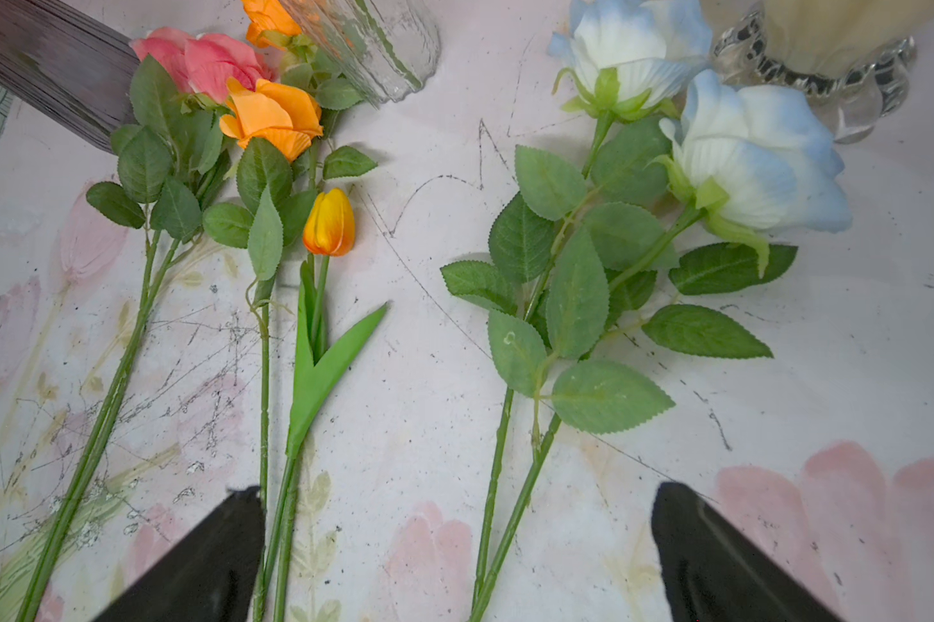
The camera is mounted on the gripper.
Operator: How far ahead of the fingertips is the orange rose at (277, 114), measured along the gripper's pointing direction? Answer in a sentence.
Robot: The remaining forward travel before the fingers are even with the orange rose at (277, 114) is 257 mm.
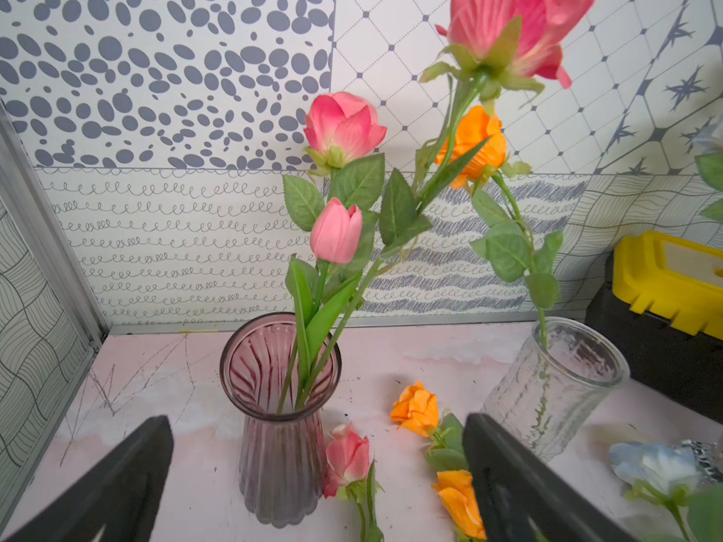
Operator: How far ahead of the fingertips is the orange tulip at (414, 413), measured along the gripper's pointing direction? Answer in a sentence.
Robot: The remaining forward travel before the fingers are even with the orange tulip at (414, 413) is 211 mm.
